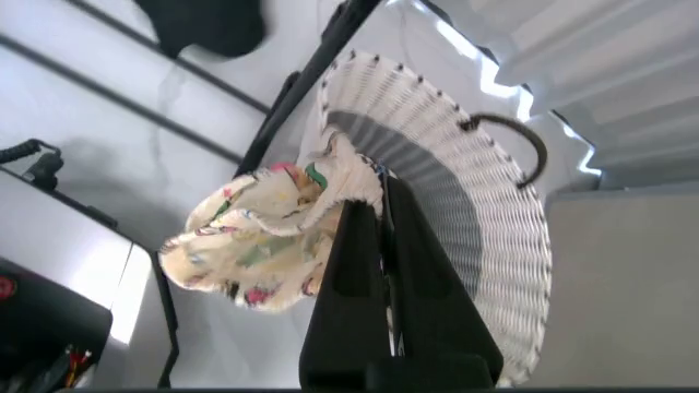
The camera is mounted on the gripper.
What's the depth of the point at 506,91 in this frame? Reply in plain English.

In camera coordinates, the point at 506,91 has a depth of 47.6 inches.

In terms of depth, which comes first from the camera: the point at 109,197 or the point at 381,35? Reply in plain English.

Comparing the point at 109,197 and the point at 381,35, the smaller distance from the camera belongs to the point at 109,197.

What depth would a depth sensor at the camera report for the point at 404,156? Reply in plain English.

The depth of the point at 404,156 is 27.3 inches.

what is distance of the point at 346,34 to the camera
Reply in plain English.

As far as I can tell, the point at 346,34 is 16.0 inches from the camera.

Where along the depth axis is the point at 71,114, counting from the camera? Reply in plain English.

The point at 71,114 appears at a camera distance of 27.2 inches.

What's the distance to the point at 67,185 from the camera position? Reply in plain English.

The point at 67,185 lies at roughly 26.6 inches from the camera.

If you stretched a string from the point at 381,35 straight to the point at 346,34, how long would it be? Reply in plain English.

A straight line from the point at 381,35 to the point at 346,34 would be 27.3 inches long.

